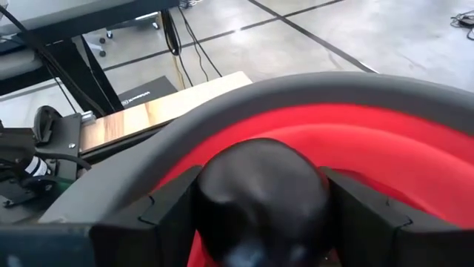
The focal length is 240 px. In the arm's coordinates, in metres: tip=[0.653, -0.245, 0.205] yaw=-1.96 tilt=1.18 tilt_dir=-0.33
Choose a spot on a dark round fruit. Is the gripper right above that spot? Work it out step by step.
Dark round fruit: at (259, 196)
Spot straight below the gripper: (260, 176)
Error right in the picture ≈ 0.000 m
Error up in the picture ≈ -0.023 m
Picture right, in the arm's axes = (cos(yaw), sin(yaw)) = (cos(-1.96), sin(-1.96)) = (-0.379, -0.925)
Picture up, in the arm's axes = (-sin(yaw), cos(yaw)) = (0.925, -0.379)
Move = error right × picture right + error up × picture up = 0.000 × (-0.379, -0.925) + (-0.023) × (0.925, -0.379) = (-0.021, 0.009) m
Target = tip + move = (0.653, -0.245) + (-0.021, 0.009) = (0.632, -0.236) m
Length of the move = √((-0.021)² + 0.009²) = 0.023 m
Lined up (within 0.02 m)? 0.023 ≥ 0.02, so no
